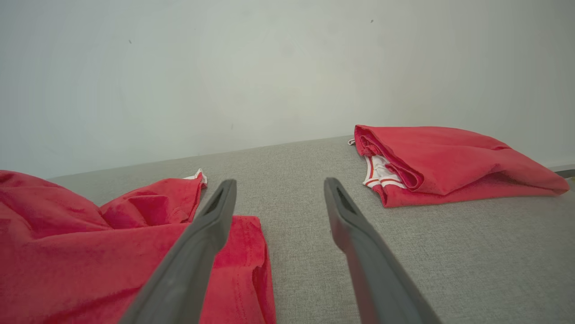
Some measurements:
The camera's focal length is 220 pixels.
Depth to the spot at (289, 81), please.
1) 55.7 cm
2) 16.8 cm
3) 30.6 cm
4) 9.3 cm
1) 55.7 cm
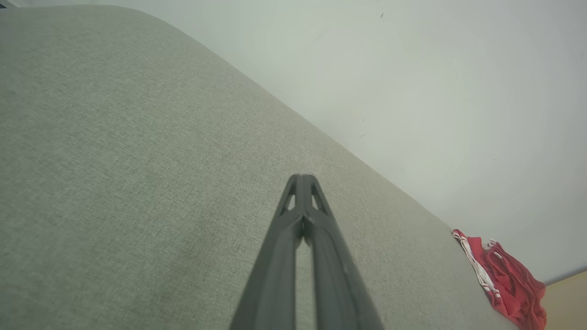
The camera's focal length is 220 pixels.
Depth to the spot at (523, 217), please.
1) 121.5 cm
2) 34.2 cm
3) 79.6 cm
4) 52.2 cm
3) 79.6 cm
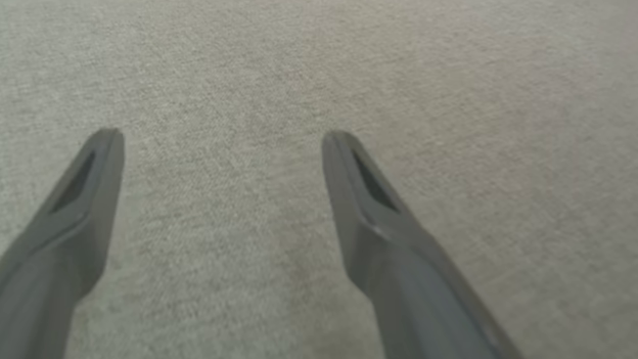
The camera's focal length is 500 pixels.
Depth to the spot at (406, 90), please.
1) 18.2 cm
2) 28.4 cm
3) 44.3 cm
1) 18.2 cm
